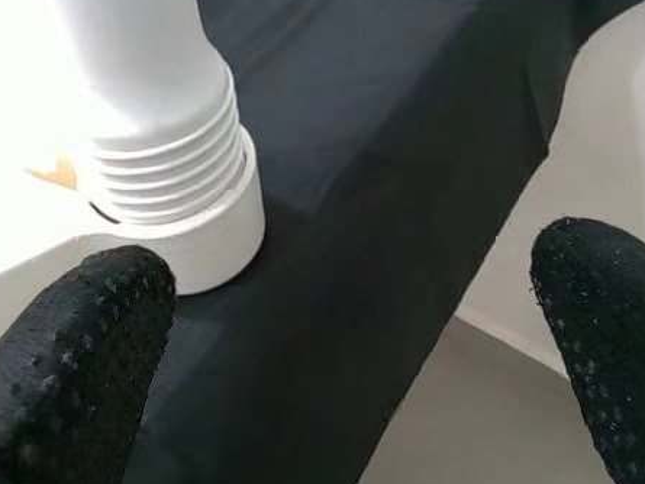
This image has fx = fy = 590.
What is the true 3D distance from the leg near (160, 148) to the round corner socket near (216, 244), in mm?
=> Between the leg near (160, 148) and the round corner socket near (216, 244), the distance is 41 millimetres.
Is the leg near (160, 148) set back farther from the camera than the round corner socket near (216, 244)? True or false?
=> false
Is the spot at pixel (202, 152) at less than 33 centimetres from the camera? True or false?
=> true
